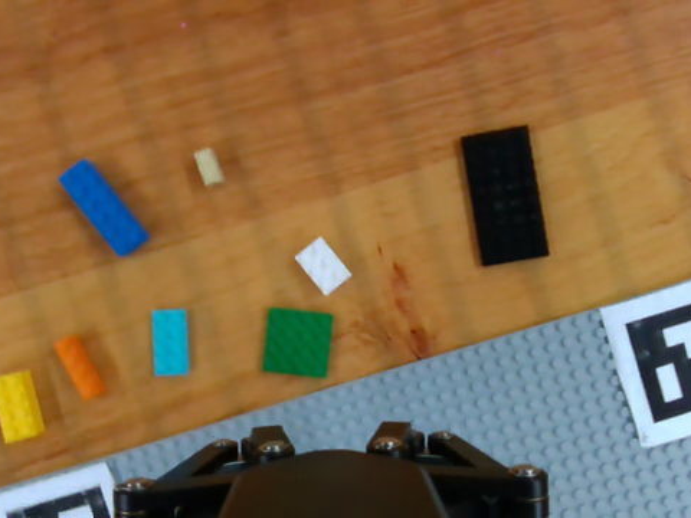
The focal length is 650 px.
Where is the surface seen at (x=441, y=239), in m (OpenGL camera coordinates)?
(0.047, 0.009, -0.318)

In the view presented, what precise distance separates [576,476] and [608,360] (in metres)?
0.058

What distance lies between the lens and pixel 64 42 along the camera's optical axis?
31.9 centimetres

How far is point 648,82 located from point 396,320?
0.166 m

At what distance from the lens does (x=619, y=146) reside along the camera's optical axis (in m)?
0.317

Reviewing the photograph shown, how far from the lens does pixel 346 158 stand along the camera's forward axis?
31.8cm

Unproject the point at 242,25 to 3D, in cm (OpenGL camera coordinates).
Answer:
(-5.0, 11.4, -31.8)

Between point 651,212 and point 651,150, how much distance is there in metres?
0.030

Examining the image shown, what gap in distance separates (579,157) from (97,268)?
241 mm

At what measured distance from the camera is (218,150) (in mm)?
319

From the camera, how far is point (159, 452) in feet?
1.040

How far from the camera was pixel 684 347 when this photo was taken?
12.36 inches

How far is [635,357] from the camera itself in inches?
12.37

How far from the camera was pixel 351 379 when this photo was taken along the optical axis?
0.319 m

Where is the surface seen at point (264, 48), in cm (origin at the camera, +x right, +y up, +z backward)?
(-4.0, 10.3, -31.8)

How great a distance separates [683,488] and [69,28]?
374mm

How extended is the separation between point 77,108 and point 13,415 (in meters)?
0.152

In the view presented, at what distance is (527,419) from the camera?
0.317m
